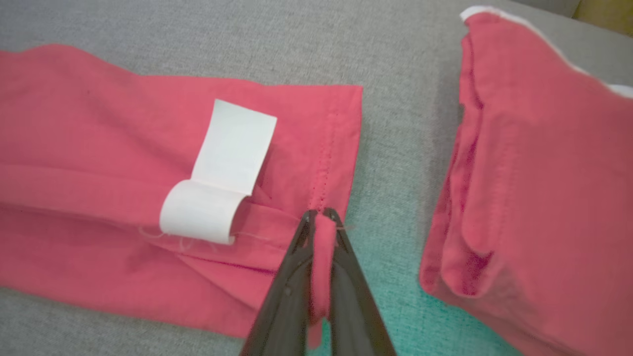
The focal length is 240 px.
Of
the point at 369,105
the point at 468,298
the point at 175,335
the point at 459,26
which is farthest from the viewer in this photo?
the point at 459,26

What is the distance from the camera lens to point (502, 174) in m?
0.09

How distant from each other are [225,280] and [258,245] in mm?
20

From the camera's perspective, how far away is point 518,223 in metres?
0.09

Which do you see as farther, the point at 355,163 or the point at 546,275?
the point at 355,163

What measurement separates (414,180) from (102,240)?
152 millimetres

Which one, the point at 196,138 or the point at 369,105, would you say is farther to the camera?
the point at 369,105

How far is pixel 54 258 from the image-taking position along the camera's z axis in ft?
0.36

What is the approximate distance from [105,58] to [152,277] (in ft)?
0.47

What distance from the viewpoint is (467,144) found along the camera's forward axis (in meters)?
0.10

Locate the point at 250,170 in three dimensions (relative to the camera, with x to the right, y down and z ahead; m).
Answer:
(-0.027, -0.011, 0.100)

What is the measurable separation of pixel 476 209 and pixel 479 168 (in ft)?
0.05

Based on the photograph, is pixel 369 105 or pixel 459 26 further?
pixel 459 26

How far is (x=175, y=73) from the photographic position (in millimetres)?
143

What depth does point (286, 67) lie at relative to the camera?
14.5 centimetres

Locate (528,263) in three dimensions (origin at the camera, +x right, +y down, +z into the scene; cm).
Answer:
(7.5, 2.3, 8.4)

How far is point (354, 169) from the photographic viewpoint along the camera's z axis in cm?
12.5

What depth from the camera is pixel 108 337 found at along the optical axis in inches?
4.19

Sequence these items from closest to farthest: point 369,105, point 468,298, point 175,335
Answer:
point 468,298 < point 175,335 < point 369,105

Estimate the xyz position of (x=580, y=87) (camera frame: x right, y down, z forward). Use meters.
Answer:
(0.119, -0.050, 0.104)

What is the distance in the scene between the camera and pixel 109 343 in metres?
0.11

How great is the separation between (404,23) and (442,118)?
0.08m

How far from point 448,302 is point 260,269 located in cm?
7.8
